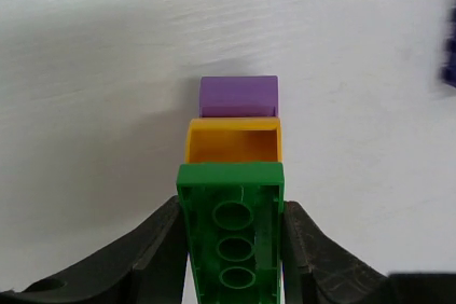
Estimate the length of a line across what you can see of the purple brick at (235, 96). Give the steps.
Physical size ≈ 3.1 cm
Endpoints: (199, 96), (277, 96)
Size in pixels = 277 - 199 = 78 px
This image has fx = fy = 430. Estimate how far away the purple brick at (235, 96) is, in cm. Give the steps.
Distance = focal length * physical size / size in pixels = 430 * 3.1 / 78 = 17.1 cm
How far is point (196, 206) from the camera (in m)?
0.132
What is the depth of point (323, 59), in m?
0.214
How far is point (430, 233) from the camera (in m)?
0.312
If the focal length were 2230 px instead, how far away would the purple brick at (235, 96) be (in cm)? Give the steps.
Distance = focal length * physical size / size in pixels = 2230 * 3.1 / 78 = 88.6 cm
